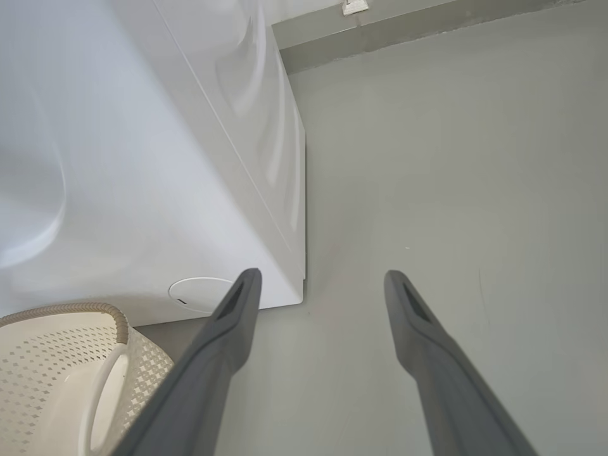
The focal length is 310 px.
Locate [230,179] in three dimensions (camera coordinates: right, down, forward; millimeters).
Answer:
(-61, -41, 264)

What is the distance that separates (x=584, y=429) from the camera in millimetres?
268

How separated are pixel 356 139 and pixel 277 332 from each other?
397mm

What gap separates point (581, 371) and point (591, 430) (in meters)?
0.055

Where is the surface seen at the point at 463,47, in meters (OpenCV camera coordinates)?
(0.374, -0.422, 0.690)

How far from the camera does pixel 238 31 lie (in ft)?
1.097

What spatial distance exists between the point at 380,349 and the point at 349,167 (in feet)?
1.074

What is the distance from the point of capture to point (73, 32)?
0.160 metres

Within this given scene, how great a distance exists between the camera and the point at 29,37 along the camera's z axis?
0.160m

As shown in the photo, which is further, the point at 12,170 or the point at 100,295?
the point at 100,295

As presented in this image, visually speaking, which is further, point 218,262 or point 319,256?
point 319,256

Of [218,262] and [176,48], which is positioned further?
[218,262]

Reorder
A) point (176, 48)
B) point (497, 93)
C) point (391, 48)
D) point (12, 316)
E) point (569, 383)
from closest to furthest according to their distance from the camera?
point (176, 48) < point (569, 383) < point (12, 316) < point (497, 93) < point (391, 48)

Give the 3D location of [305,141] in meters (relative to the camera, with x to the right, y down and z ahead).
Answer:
(0.006, -0.181, 0.644)

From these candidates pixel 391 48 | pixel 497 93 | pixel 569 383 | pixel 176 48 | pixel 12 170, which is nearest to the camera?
pixel 176 48

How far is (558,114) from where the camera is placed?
0.490m

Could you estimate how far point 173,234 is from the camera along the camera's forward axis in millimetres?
298

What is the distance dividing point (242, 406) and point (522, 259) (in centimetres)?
40.0

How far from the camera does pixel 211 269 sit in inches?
13.76

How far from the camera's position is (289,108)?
0.530m

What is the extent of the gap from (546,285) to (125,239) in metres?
0.469

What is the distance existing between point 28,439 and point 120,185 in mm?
486

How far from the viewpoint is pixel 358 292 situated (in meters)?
0.424
